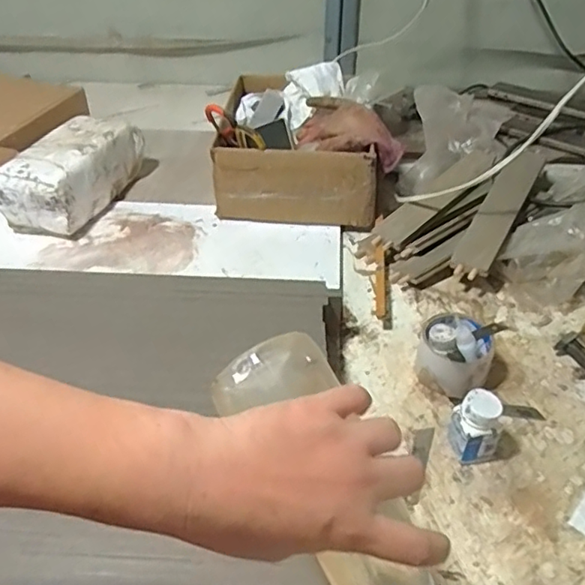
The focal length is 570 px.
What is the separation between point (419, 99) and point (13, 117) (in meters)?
0.72

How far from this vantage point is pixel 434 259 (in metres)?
0.82

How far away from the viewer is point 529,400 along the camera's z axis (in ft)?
2.15

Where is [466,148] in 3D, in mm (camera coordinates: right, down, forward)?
(302, -250, 986)

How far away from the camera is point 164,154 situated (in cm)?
114.7

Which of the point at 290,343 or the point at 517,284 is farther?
the point at 517,284

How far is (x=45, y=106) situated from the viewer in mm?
1057

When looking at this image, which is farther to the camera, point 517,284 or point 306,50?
point 306,50

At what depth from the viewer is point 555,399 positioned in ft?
2.16

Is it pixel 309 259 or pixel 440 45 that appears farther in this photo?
pixel 440 45

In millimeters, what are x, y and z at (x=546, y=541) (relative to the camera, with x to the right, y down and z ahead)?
(234, 230, 523)

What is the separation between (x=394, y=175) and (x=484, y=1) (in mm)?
553

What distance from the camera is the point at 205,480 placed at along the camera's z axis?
254mm

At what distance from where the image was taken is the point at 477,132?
0.99m

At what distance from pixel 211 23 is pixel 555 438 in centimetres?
132.3

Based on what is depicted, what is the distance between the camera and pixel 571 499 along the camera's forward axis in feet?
1.82

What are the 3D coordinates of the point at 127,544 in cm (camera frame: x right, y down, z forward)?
(-12.7, 19.3, 43.4)

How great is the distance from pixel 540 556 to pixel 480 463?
0.327 ft

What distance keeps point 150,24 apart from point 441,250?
0.99 m

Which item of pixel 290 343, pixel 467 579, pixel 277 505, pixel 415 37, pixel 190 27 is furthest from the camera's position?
pixel 190 27

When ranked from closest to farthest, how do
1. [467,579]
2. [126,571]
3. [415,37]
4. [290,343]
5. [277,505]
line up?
[277,505]
[290,343]
[126,571]
[467,579]
[415,37]

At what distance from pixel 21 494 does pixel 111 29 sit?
1.38 meters

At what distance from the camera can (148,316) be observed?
2.095ft
